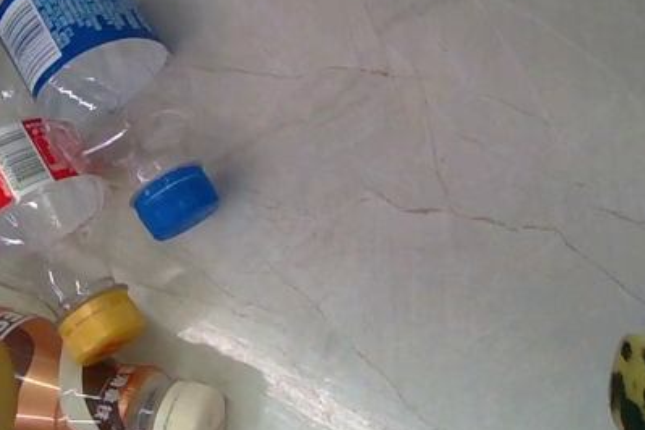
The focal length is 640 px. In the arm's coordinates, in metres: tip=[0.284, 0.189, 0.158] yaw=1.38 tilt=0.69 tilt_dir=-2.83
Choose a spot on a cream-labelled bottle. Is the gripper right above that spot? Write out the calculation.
Cream-labelled bottle: at (123, 411)
Spot straight below the gripper: (461, 278)
Offset right in the image ≈ -0.122 m
Offset up in the image ≈ -0.050 m
Image right, in the arm's axes = (cos(yaw), sin(yaw)) = (cos(1.38), sin(1.38)) = (0.190, 0.982)
Image up, in the arm's axes = (-sin(yaw), cos(yaw)) = (-0.982, 0.190)
Move = offset right × image right + offset up × image up = -0.122 × (0.190, 0.982) + (-0.050) × (-0.982, 0.190) = (0.026, -0.129) m
New position = tip + move = (0.284, 0.189) + (0.026, -0.129) = (0.310, 0.060) m
Length of the move = √(0.026² + (-0.129)²) = 0.132 m
Lined up (within 0.02 m)? 0.132 ≥ 0.02, so no
